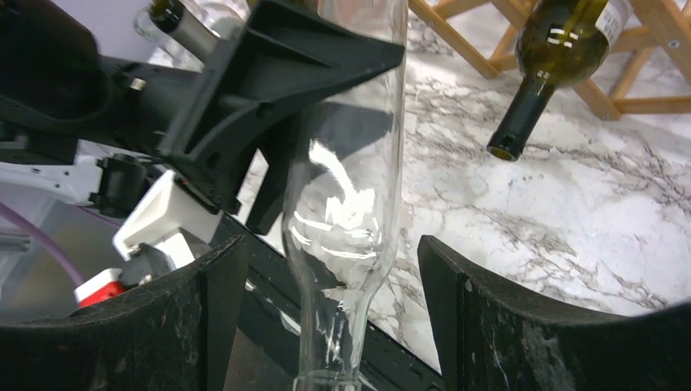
Relative to the camera, the point at (522, 142) sits at a depth of 0.301 meters.
The real-world distance between the point at (139, 280) and the point at (522, 142) is approximately 0.296 meters.
The depth of the point at (186, 304) is 0.090 meters.
Ranking the point at (164, 363) and the point at (139, 280) by depth, the farther comes out as the point at (139, 280).
From the look of it, the point at (61, 213) is 0.693 meters from the camera.
The camera sees the point at (139, 120) at a depth of 0.198 meters.
The depth of the point at (75, 62) is 0.173 meters.
